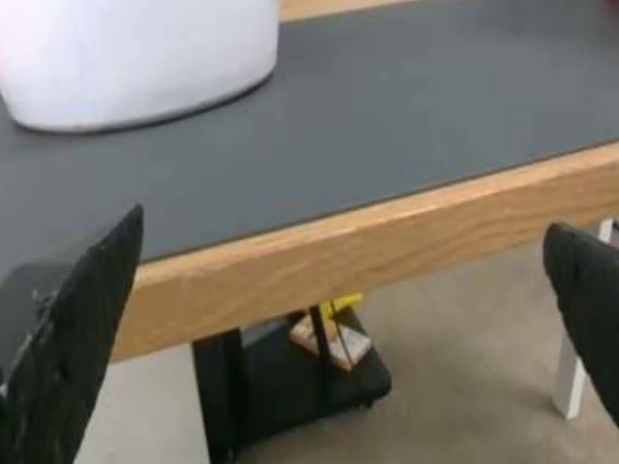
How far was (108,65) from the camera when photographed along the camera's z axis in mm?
295

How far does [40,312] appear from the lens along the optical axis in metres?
0.092

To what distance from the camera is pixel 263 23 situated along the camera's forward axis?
1.154 feet

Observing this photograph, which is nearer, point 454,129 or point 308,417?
point 454,129

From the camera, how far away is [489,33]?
1.431 ft

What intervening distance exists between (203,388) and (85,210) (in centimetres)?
99.6

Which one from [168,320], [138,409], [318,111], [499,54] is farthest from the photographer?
[138,409]

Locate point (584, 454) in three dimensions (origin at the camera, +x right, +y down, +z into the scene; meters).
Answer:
(0.587, 0.358, 1.107)

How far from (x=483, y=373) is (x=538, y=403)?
5.42 inches

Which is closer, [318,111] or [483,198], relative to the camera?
[483,198]

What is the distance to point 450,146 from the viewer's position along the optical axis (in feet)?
0.848

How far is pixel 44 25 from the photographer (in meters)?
0.282

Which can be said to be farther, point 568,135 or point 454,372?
point 454,372

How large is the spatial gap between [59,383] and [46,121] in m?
0.257

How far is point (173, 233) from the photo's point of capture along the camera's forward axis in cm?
21.3

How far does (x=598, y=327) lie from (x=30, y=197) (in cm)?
24.5

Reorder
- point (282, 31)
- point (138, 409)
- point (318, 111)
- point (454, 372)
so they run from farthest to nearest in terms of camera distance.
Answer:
point (454, 372), point (138, 409), point (282, 31), point (318, 111)

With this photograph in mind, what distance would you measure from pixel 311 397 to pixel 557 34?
908 millimetres

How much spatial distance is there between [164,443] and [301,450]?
31.2 cm

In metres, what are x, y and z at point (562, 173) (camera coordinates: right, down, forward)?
(0.115, -0.020, 0.238)

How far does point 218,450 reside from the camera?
3.679ft

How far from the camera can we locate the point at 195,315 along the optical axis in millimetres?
207

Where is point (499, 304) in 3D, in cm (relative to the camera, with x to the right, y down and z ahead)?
(55.3, 15.9, 151.8)
